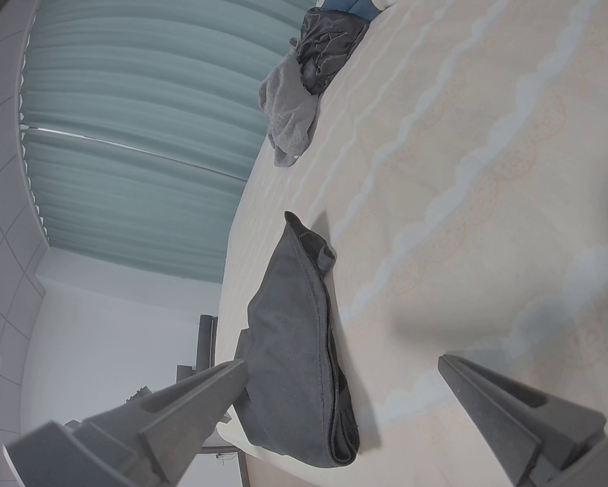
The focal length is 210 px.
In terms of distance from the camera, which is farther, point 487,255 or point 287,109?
point 287,109

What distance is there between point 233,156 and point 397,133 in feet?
5.633

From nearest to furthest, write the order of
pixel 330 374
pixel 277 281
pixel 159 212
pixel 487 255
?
pixel 487 255
pixel 330 374
pixel 277 281
pixel 159 212

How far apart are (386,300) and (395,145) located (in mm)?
120

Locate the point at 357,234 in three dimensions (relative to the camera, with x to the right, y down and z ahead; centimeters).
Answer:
(4.4, -0.7, 17.0)

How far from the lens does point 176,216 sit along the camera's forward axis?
1897 mm

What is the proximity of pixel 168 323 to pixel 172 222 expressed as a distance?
134.8 centimetres

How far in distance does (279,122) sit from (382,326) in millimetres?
368

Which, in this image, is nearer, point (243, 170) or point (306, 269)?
point (306, 269)

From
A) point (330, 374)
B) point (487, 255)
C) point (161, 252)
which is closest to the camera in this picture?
point (487, 255)

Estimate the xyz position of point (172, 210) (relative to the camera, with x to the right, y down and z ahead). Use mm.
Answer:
(-1244, -314, 1848)

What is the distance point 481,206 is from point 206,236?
7.648ft

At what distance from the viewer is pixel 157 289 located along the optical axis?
7.694ft

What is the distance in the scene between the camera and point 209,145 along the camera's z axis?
1.523 m

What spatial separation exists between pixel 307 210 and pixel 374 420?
0.241 m

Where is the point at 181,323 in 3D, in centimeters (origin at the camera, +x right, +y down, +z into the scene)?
(-160.3, 99.1, 244.7)

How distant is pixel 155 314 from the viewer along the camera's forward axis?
91.31 inches

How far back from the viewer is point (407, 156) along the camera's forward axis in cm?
13.6

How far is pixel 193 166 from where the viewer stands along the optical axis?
1.618 meters

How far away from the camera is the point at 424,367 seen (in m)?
0.086

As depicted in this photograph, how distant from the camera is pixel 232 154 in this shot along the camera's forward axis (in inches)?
63.21

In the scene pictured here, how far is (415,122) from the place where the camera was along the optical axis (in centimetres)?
13.4
